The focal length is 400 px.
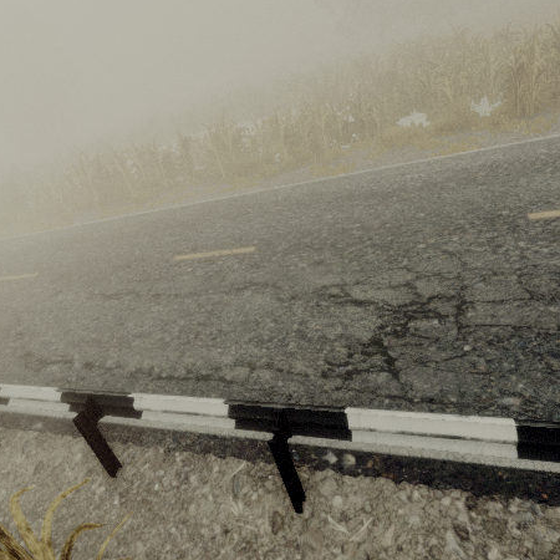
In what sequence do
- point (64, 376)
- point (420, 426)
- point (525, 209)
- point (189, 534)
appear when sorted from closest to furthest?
point (420, 426)
point (189, 534)
point (64, 376)
point (525, 209)

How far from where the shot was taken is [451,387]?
392cm

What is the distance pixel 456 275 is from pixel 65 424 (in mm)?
5143

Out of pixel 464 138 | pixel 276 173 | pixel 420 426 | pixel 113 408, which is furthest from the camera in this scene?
pixel 276 173

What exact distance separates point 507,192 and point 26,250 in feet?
40.3

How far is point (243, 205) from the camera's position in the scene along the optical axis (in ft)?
31.6

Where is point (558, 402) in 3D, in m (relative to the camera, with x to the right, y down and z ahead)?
(2.20, 0.97, 3.59)

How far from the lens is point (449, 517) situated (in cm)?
320

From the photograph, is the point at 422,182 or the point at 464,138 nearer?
the point at 422,182

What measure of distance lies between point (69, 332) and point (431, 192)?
6776 mm

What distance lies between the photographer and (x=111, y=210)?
13767mm

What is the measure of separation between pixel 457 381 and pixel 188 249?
18.4 feet

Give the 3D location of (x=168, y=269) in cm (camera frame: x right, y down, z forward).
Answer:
(-217, -22, 745)

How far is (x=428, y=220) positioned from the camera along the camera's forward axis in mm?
6485

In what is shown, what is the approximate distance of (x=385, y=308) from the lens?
5001mm

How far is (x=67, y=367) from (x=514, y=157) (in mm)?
8581

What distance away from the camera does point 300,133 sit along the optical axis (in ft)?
41.4

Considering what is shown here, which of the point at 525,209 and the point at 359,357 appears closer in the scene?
the point at 359,357

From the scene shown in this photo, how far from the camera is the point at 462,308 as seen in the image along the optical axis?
4.70m

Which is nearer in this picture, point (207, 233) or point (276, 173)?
point (207, 233)

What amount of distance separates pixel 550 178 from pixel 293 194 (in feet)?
15.6

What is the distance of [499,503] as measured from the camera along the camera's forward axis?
3199mm
